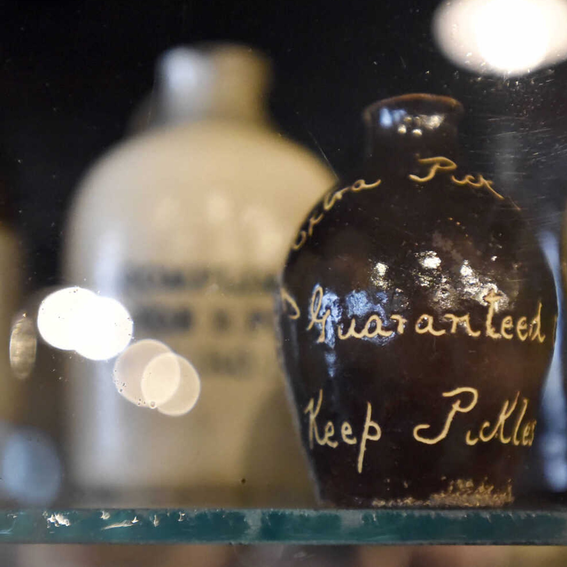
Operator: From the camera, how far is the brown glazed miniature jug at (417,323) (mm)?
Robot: 276 millimetres, roughly.
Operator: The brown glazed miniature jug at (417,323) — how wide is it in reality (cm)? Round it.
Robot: Maybe 5 centimetres.
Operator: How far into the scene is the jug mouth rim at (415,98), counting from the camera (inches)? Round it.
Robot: 12 inches.
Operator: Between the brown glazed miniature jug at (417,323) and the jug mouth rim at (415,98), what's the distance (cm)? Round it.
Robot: Looks like 5 centimetres.
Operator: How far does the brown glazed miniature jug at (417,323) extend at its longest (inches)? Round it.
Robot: I'd say 3 inches.
